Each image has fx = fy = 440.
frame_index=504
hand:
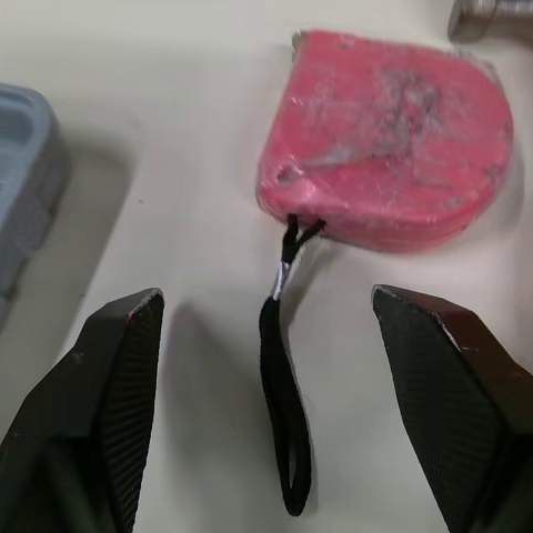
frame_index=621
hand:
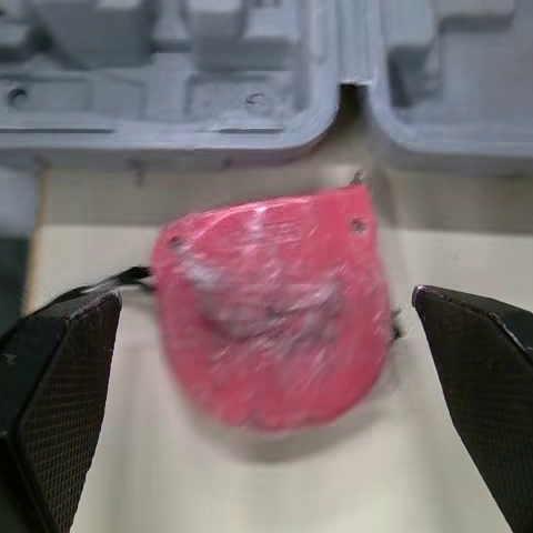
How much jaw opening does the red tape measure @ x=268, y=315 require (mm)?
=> 58
